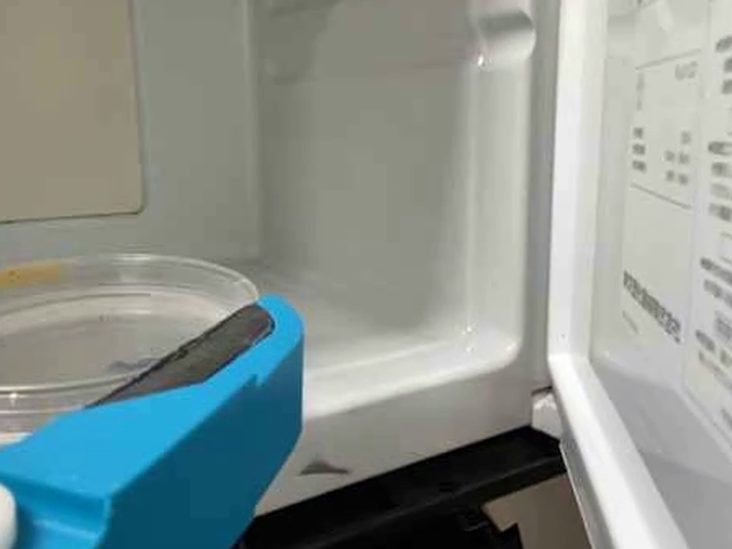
The difference in camera distance, the spot at 45,72 minus the spot at 397,48, is 6.4 cm.
In this image, the depth of the spot at 153,159 is roughly 48.2 cm.
In terms of distance to the camera, between the spot at 64,136 and the spot at 457,84 the larger belongs to the spot at 64,136.
The real-world distance between the spot at 457,84 and the spot at 397,48 is approximately 5.4 cm.
A string stretched from the spot at 45,72 to the spot at 25,174 would measure 6.2 cm.
A straight line from the spot at 64,136 to the spot at 153,159 would be 5.5 cm long.
From the viewpoint of this photo, the spot at 117,210 is 47.6 cm away.
Looking through the camera, the spot at 25,174 is about 44.2 cm away.
